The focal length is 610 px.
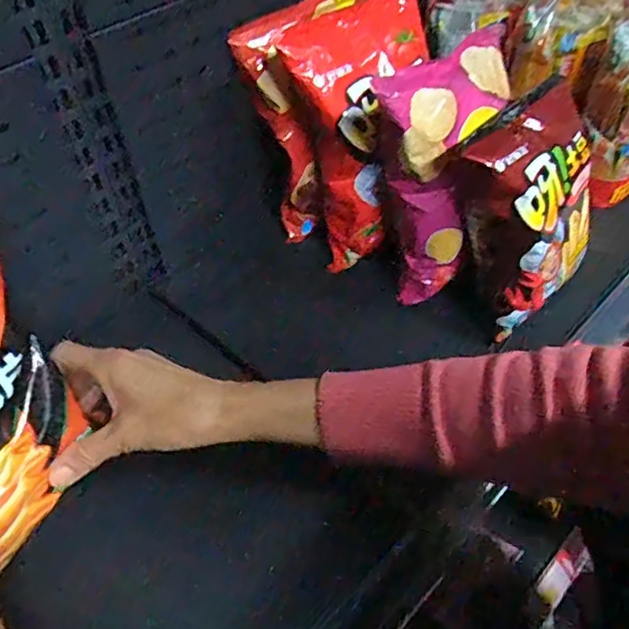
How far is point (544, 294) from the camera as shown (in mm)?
517

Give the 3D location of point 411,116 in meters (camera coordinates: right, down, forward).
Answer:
(0.074, -0.152, 0.465)

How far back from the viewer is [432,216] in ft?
1.704

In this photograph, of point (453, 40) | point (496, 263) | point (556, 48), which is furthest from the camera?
point (453, 40)

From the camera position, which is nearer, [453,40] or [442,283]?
[442,283]

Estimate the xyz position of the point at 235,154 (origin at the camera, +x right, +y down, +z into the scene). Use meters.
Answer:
(-0.078, -0.157, 0.595)

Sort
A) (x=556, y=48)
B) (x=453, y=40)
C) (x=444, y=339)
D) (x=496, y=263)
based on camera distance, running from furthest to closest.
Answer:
(x=453, y=40)
(x=556, y=48)
(x=444, y=339)
(x=496, y=263)

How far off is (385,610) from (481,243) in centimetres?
36.3

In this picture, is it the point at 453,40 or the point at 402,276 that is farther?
the point at 453,40

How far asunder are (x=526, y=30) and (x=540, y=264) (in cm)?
29.8

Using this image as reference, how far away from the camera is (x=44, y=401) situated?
0.401 meters

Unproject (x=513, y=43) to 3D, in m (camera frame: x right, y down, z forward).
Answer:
(0.213, -0.290, 0.647)

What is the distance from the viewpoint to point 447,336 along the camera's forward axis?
22.28 inches

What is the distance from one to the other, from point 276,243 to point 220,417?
0.952 ft

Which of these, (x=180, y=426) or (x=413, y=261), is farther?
(x=413, y=261)

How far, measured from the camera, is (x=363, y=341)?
0.615m

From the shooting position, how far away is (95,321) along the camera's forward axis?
0.552 metres

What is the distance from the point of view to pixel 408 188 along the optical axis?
51.4cm

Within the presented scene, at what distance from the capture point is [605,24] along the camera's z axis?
615 mm

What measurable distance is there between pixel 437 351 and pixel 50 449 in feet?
1.129

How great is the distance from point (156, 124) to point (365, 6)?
21.8 cm

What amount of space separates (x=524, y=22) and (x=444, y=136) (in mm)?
257

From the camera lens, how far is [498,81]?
20.78 inches
